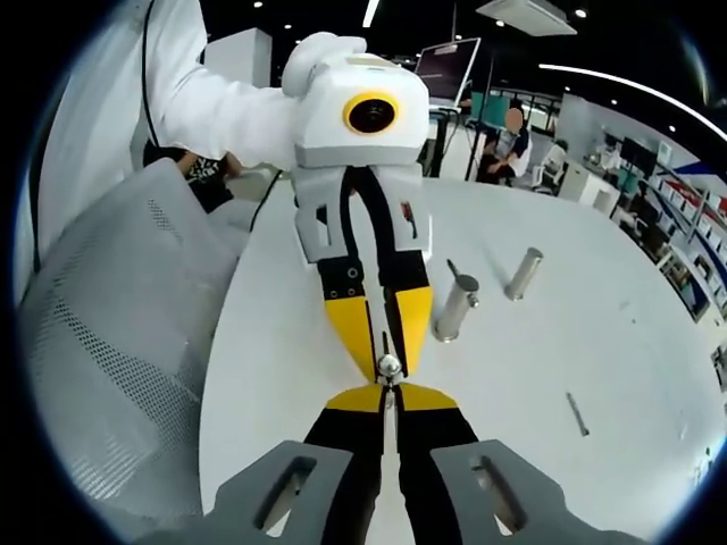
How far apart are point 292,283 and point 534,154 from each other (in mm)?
2797

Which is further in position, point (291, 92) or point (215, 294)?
point (215, 294)

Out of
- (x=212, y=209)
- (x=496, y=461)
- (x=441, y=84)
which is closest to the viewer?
(x=496, y=461)

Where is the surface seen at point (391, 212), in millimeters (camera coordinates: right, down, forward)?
(7, -37, 136)

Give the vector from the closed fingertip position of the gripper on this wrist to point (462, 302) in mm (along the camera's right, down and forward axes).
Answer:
(59, -43, 48)

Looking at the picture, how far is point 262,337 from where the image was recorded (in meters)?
0.193

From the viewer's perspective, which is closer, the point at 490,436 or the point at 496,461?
the point at 496,461

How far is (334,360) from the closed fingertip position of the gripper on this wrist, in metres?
0.072

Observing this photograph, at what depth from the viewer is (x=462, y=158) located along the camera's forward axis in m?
1.762

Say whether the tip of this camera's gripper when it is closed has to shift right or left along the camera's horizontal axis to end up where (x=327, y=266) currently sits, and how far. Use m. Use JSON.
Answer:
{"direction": "left", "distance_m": 0.030}

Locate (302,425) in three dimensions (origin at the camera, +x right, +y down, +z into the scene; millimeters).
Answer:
(-54, 105, 142)

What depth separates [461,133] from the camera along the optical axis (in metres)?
1.636

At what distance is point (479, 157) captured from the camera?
1.809 meters

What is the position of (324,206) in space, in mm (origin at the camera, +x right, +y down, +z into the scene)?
(-31, -40, 130)

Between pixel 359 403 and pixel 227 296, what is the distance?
208 millimetres

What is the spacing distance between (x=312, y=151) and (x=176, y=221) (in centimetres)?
19.8

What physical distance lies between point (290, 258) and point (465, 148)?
76.86 inches

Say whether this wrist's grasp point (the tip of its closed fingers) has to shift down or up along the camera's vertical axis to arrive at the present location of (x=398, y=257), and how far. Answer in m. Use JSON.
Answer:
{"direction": "up", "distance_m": 0.073}

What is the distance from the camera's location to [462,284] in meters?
0.170

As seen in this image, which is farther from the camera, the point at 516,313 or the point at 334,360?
the point at 516,313

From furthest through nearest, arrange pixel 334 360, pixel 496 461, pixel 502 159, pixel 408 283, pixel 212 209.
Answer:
1. pixel 502 159
2. pixel 212 209
3. pixel 334 360
4. pixel 408 283
5. pixel 496 461

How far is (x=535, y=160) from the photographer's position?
6.397 feet

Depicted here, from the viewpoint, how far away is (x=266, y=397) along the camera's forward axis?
0.502ft

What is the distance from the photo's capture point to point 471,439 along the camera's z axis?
0.190 ft

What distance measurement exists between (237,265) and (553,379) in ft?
1.218

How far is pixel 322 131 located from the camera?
0.343ft

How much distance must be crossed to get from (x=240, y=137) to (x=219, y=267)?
0.151m
